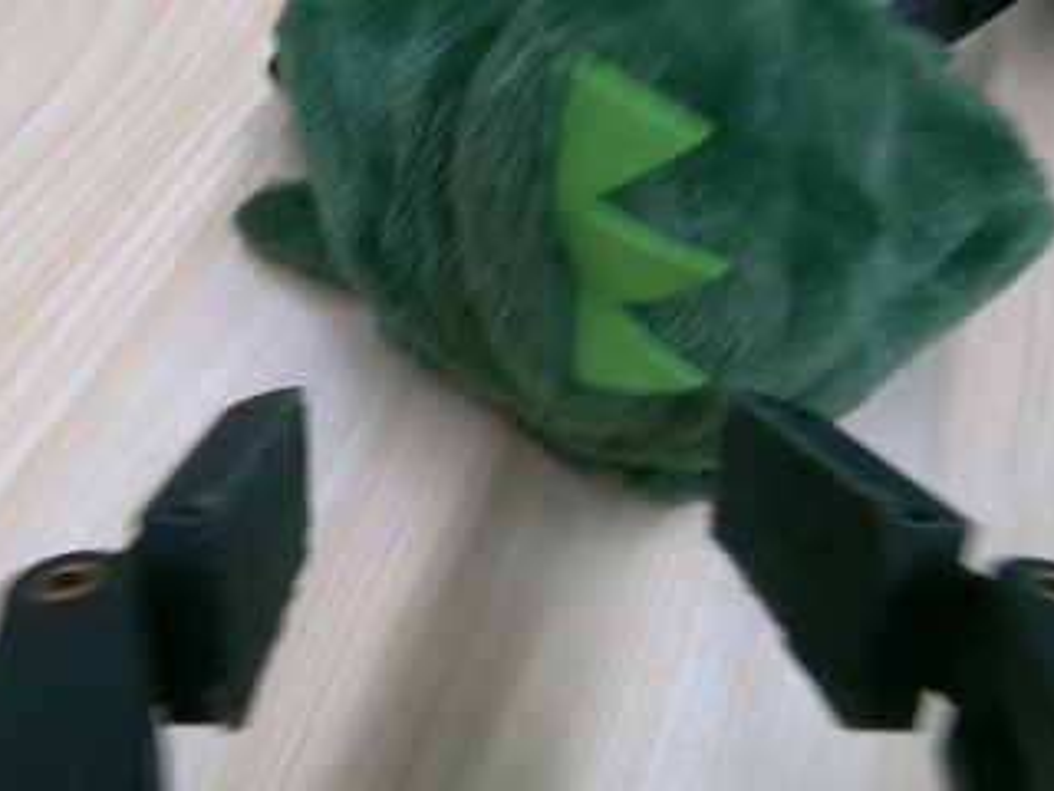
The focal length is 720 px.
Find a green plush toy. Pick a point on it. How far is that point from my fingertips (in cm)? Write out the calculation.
Where the fingertips would meet: pixel (512, 443), depth: about 11.4 cm
Green plush toy: pixel (663, 205), depth: about 9.8 cm
Ahead = object depth - fingertip depth = 9.8 - 11.4 = -1.6 cm
Right of the fingertips: about 2.0 cm
Down from the fingertips: about -3.4 cm
Straight-line distance = sqrt(ahead^2 + right^2 + down^2) = sqrt((-1.6)^2 + 2.0^2 + (-3.4)^2) = 4.3 cm
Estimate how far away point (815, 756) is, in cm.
13.9
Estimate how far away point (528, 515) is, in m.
0.156
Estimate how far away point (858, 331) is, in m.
0.122
